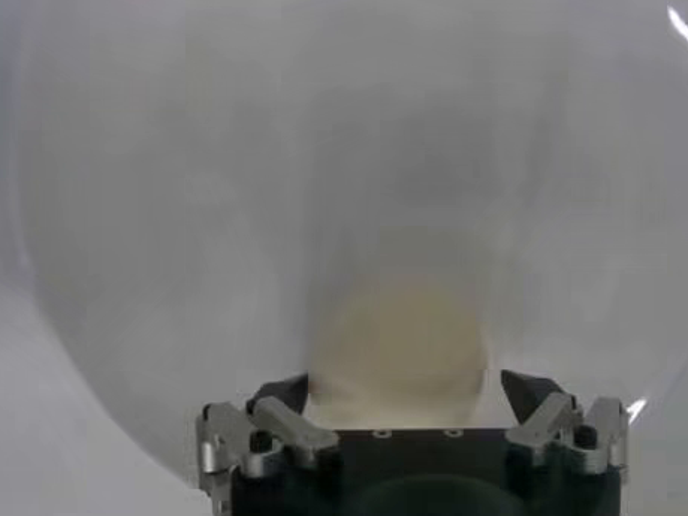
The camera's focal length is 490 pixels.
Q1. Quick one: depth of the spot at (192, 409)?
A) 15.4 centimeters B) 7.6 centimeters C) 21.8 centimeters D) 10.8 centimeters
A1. C)

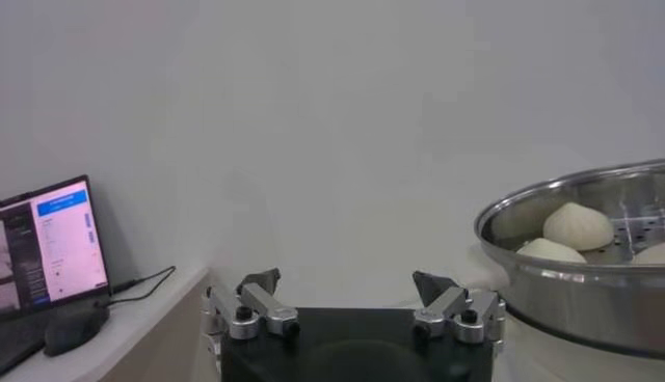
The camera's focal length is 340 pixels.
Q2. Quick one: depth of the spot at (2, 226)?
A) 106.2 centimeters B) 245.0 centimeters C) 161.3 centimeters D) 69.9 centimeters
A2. D)

